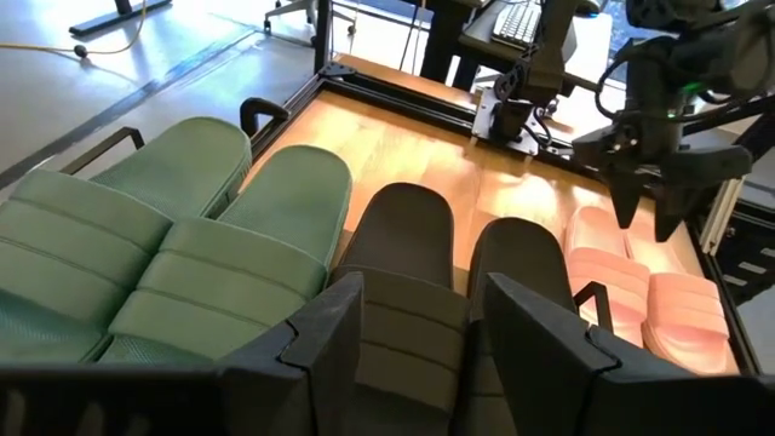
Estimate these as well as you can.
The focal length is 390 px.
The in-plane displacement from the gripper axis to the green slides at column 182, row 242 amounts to 11.9 cm left and 2.4 cm down.
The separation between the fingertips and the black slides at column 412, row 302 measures 11.0 cm.
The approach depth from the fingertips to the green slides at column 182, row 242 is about 9.0 cm.
